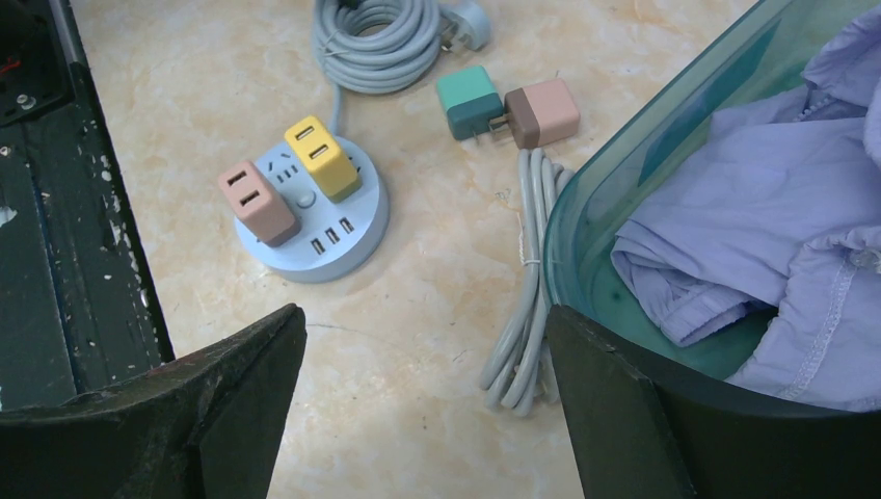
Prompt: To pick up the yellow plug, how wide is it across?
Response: approximately 2.4 centimeters

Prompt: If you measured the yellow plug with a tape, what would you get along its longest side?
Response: approximately 5.6 centimeters

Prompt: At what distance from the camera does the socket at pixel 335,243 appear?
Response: approximately 30.6 centimeters

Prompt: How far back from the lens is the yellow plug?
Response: approximately 28.0 centimeters

